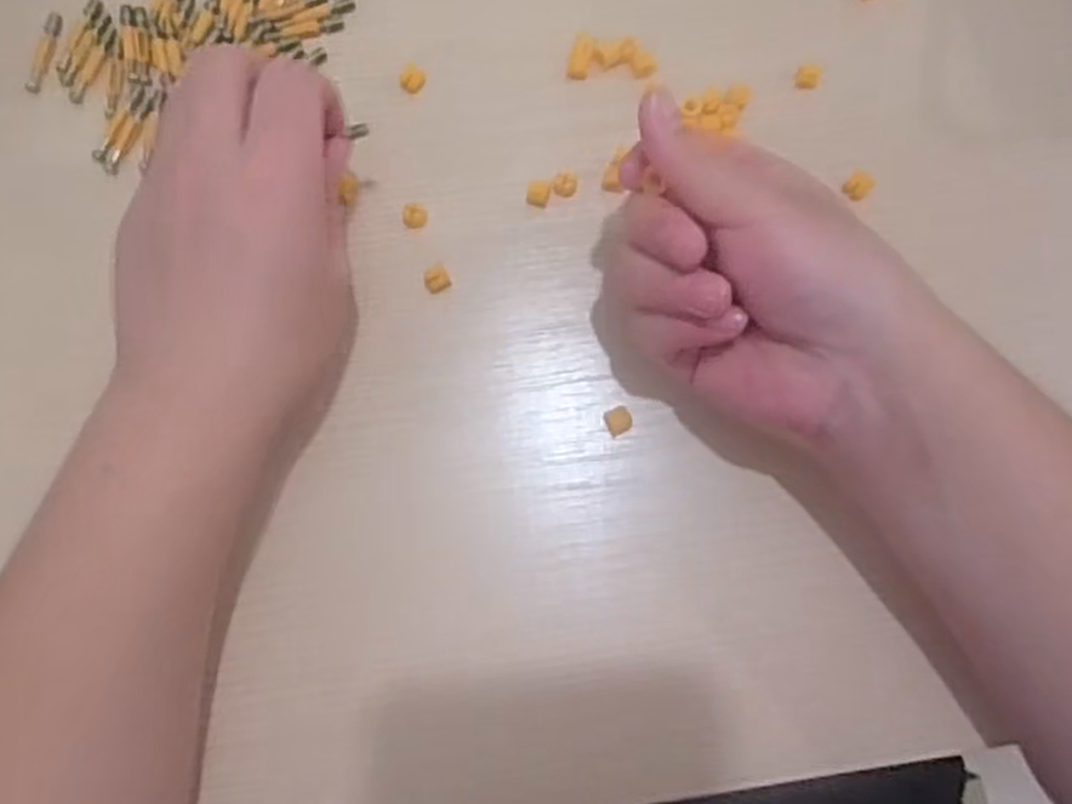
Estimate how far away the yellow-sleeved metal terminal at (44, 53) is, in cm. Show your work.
Endpoints: (58, 12), (32, 95)
Physical span ~ 4.1 cm
Span in the image = sqrt((58 - 32)**2 + (95 - 12)**2) = 87 px
Focal length ~ 860 px
Depth = focal length * physical span / span in the image = 860 * 4.1 / 87 = 40.5 cm
